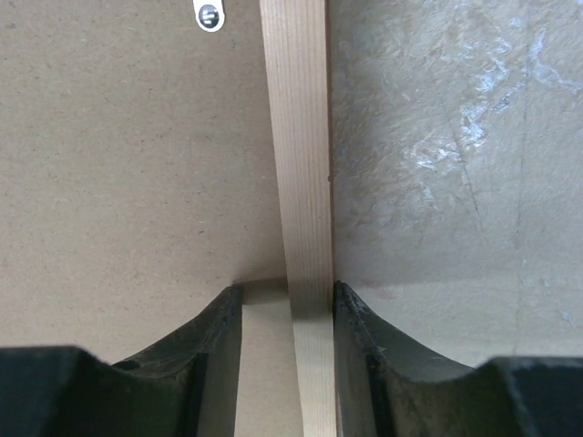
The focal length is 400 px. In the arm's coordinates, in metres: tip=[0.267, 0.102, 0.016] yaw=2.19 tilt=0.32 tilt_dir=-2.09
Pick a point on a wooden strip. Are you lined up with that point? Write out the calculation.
Wooden strip: pixel (292, 17)
Going straight down, the gripper lands at: (288, 294)
Error right in the image ≈ 0.002 m
Error up in the image ≈ 0.092 m
Image right, in the arm's axes = (cos(yaw), sin(yaw)) = (cos(2.19), sin(2.19)) = (-0.580, 0.814)
Image up, in the arm's axes = (-sin(yaw), cos(yaw)) = (-0.814, -0.580)
Move = error right * image right + error up * image up = 0.002 * (-0.580, 0.814) + 0.092 * (-0.814, -0.580) = (-0.076, -0.052) m
New position = tip + move = (0.267, 0.102) + (-0.076, -0.052) = (0.191, 0.050) m
Length of the move = sqrt((-0.076)^2 + (-0.052)^2) = 0.092 m
Lined up (within 0.02 m)? 0.092 >= 0.02, so no
